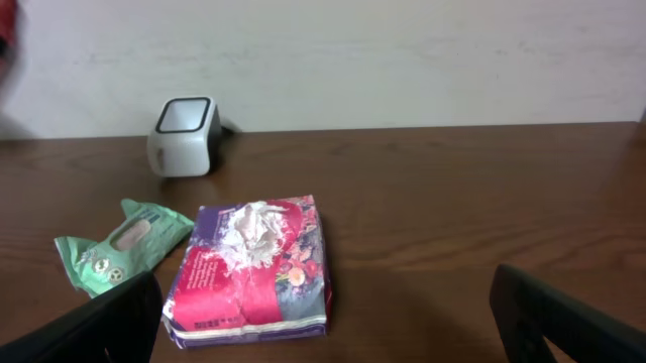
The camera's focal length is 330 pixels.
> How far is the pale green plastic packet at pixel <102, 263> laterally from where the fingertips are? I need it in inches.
left by 7.5 in
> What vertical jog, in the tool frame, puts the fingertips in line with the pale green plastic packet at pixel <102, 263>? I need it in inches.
down by 4.5 in
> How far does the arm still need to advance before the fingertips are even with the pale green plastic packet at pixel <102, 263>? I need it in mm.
155 mm
